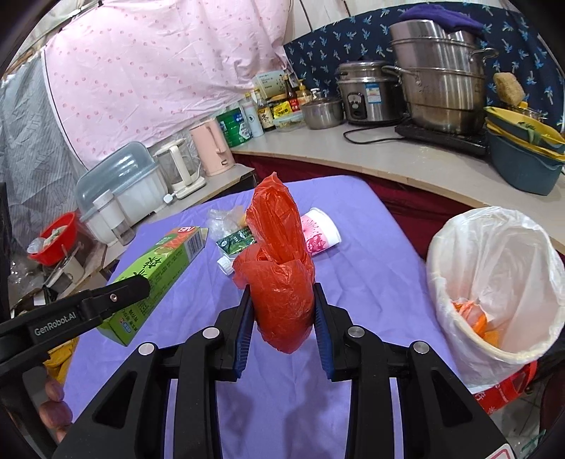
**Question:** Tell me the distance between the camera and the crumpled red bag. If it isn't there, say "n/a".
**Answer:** About 0.100 m

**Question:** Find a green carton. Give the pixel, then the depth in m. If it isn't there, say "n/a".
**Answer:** column 237, row 240, 0.326 m

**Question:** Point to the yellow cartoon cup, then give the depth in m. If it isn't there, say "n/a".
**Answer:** n/a

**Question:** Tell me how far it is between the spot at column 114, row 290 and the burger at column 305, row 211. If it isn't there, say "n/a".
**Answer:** n/a

